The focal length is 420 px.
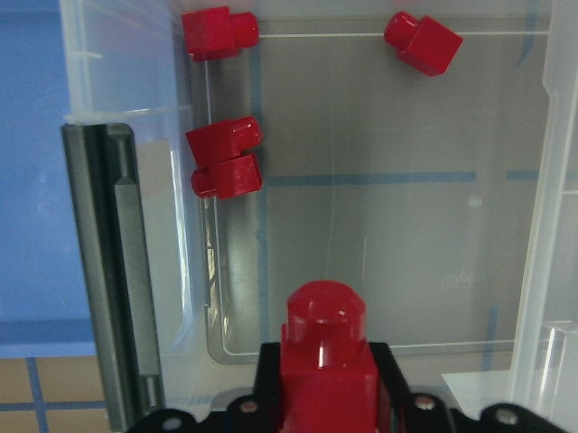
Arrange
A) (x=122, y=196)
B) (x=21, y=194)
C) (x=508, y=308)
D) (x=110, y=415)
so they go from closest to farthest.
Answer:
(x=122, y=196)
(x=110, y=415)
(x=21, y=194)
(x=508, y=308)

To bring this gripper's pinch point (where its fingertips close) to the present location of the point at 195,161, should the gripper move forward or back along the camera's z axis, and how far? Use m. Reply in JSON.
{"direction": "forward", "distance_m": 0.187}

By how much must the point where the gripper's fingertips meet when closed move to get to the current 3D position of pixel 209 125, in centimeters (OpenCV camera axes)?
(-7.9, -13.3, 18.1)

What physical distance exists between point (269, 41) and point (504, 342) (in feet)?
1.266

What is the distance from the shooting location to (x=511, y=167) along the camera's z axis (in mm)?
398

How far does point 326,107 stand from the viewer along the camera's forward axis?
1.234 ft

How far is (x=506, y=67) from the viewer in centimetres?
37.4

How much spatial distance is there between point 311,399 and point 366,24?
1.066ft

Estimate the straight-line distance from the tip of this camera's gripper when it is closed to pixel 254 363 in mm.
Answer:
297

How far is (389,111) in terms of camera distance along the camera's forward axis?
380 mm

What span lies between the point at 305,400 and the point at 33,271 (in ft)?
1.217

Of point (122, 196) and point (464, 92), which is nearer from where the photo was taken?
point (122, 196)

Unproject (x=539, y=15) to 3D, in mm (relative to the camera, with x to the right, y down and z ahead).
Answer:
(217, -178, 365)

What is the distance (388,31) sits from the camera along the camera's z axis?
1.130 ft

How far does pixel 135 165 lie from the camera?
217mm

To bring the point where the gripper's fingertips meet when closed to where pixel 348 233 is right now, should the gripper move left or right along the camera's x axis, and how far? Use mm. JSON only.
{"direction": "right", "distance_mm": 43}

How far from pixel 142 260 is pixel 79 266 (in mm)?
217

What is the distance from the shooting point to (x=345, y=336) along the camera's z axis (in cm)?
13.4

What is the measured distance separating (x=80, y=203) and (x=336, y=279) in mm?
265

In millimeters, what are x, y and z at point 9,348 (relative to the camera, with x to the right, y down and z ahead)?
(-267, 124, 395)

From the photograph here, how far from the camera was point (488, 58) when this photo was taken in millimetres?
372

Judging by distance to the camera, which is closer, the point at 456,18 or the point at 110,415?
the point at 110,415

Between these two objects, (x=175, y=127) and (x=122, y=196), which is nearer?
(x=122, y=196)

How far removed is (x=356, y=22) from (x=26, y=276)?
1.271ft

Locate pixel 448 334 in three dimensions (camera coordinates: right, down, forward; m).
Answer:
(0.165, 0.122, 0.440)

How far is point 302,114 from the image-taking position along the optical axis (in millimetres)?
376

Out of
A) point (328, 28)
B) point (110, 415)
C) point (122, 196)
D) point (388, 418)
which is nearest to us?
point (388, 418)
